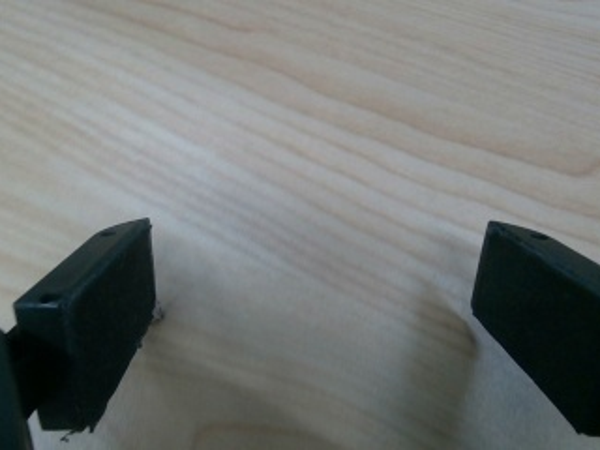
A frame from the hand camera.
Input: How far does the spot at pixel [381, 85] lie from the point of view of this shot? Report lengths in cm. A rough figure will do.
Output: 15 cm.
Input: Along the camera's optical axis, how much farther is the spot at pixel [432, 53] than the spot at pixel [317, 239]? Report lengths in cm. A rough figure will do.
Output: 4 cm.
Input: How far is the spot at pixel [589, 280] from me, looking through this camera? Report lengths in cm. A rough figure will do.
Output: 7 cm.
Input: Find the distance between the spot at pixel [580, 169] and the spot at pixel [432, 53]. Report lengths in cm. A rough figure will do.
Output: 7 cm.
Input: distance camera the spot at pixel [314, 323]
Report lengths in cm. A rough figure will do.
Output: 10 cm.
